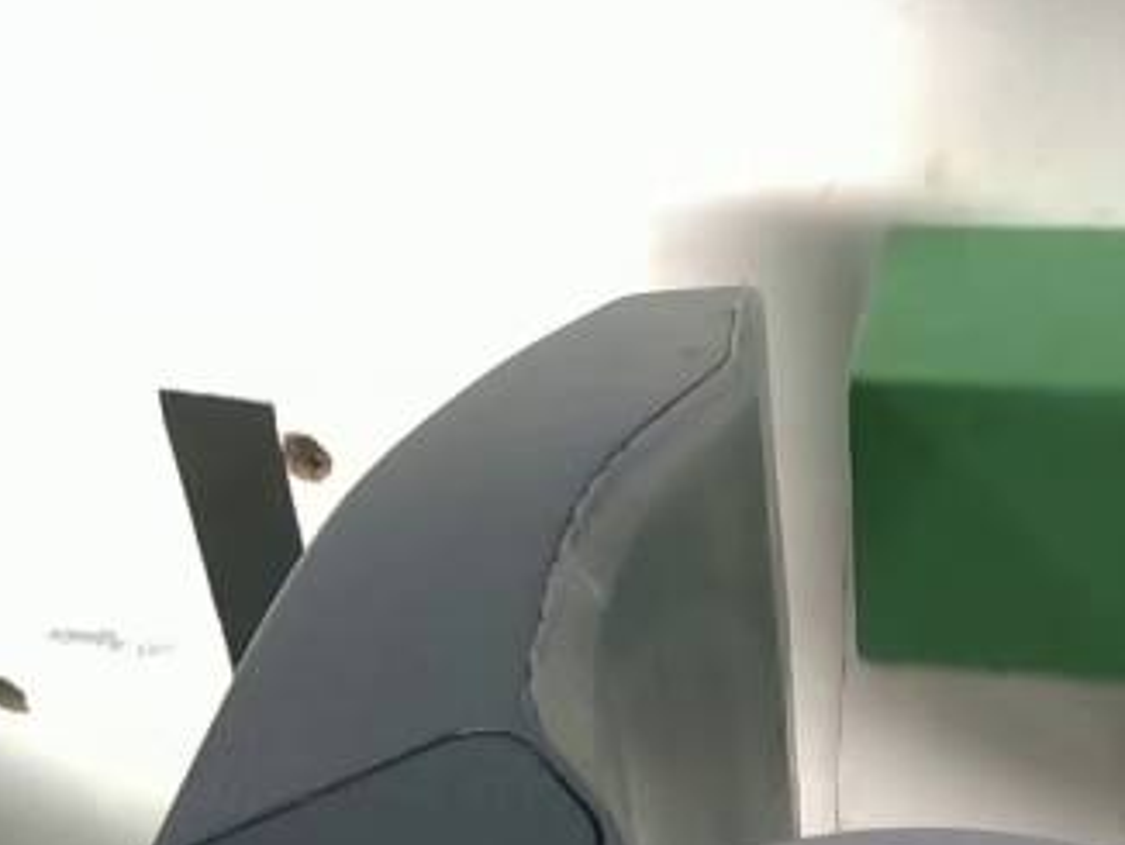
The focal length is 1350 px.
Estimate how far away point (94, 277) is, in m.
0.20
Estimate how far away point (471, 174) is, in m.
0.18
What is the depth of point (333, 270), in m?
0.20
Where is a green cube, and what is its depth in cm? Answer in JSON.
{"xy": [1040, 443], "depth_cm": 13.6}
